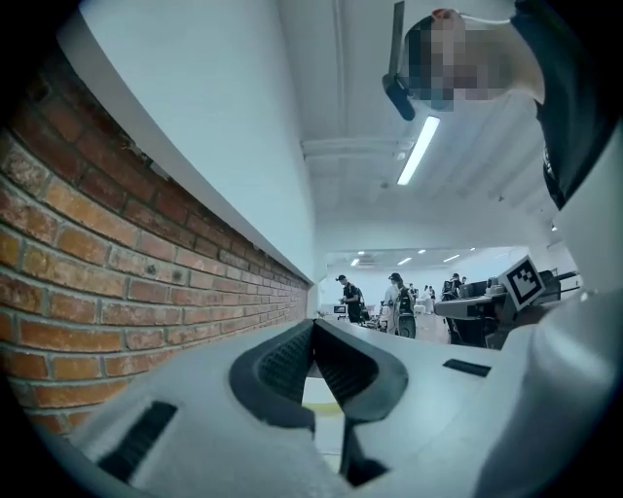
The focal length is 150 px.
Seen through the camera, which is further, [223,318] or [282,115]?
[282,115]

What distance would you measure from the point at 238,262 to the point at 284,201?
52.5cm

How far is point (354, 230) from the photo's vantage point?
3.17 m

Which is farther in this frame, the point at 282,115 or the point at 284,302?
the point at 284,302

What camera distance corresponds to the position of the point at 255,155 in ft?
1.80

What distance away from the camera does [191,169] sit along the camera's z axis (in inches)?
10.51

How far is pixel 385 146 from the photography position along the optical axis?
57.18 inches

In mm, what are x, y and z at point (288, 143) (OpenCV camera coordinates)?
(-182, -841, 1051)

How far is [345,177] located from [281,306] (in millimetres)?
2342

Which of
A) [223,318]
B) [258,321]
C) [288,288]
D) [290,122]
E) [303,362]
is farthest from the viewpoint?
[288,288]

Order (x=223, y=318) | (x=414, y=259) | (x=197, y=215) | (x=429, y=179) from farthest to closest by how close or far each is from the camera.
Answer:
(x=414, y=259), (x=429, y=179), (x=223, y=318), (x=197, y=215)

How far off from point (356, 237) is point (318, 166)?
1.67 m

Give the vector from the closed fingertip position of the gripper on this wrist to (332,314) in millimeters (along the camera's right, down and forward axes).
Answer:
(528, 1663, 3324)

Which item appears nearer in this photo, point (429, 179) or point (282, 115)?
point (282, 115)

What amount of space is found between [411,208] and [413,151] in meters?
1.83

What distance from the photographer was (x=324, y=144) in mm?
1530

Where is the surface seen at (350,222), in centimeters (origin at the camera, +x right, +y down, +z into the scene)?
(90.4, -53.8, 322.8)

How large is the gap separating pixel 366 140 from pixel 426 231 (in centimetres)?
261.5

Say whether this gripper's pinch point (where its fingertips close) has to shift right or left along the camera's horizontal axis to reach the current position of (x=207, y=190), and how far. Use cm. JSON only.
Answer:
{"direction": "left", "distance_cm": 29.1}

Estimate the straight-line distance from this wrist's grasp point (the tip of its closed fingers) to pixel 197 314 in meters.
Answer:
0.52

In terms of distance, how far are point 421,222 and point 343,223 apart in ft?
6.12

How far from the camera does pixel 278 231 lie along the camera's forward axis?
0.86 m

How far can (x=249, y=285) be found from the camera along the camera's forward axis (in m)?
0.77

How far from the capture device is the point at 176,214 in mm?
341

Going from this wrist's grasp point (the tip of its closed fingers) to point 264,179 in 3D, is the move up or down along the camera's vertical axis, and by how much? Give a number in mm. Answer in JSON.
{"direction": "up", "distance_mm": 373}

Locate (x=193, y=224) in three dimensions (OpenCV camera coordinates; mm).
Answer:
(-390, -72, 408)

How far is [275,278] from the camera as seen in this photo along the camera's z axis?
118.6 centimetres
